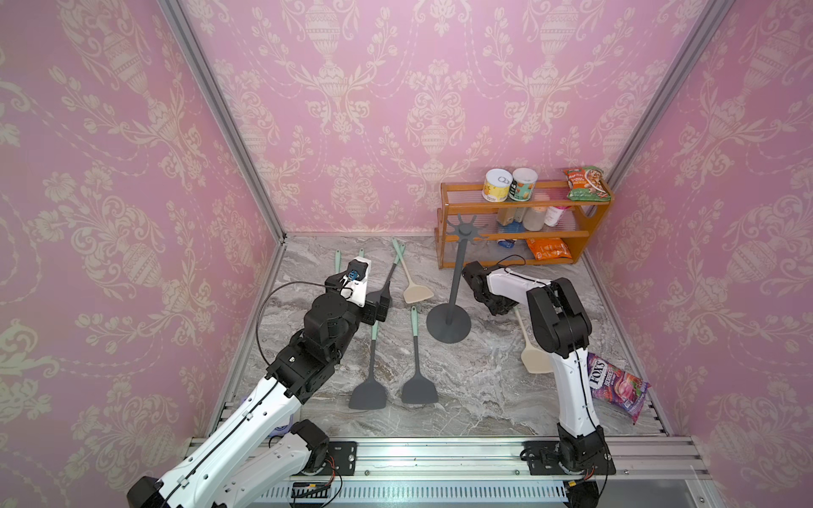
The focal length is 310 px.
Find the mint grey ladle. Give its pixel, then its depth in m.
(370, 394), 0.855 m
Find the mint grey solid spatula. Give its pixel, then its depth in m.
(421, 389), 0.835 m
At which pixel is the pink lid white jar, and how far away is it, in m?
(534, 218), 1.010 m
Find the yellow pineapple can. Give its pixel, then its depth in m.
(496, 189), 0.877 m
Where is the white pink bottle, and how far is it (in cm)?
(554, 213), 98.5 cm
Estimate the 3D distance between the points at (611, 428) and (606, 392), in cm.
8.7
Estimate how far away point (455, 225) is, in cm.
69.2
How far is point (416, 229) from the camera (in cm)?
125.2
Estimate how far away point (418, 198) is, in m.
1.128
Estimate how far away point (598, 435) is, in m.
0.653
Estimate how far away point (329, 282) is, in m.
0.635
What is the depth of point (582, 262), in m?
1.148
